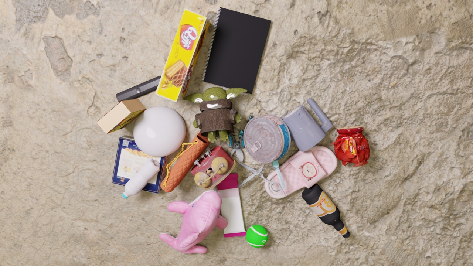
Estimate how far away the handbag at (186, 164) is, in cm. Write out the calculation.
Edges: (202, 136), (162, 189)
True size parallel to the image plane ≈ 18.8 cm
Apparent size = √((202 - 162)² + (189 - 136)²) = 66 px
Focal length ≈ 340 px
Depth = focal length · true size / apparent size = 340 · 18.8 / 66 = 96.8 cm
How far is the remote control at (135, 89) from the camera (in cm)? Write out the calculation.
Edges: (117, 100), (159, 82)
True size parallel to the image plane ≈ 13.2 cm
Apparent size = √((159 - 117)² + (100 - 82)²) = 46 px
Depth = focal length · true size / apparent size = 340 · 13.2 / 46 = 97.6 cm
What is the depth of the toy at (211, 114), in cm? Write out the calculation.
Edges: (194, 126), (246, 90)
True size parallel to the image plane ≈ 17.6 cm
Apparent size = √((246 - 194)² + (126 - 90)²) = 63 px
Depth = focal length · true size / apparent size = 340 · 17.6 / 63 = 95.0 cm
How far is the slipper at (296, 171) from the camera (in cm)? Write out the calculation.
Edges: (267, 192), (332, 152)
True size parallel to the image plane ≈ 22.1 cm
Apparent size = √((332 - 267)² + (192 - 152)²) = 76 px
Depth = focal length · true size / apparent size = 340 · 22.1 / 76 = 98.9 cm
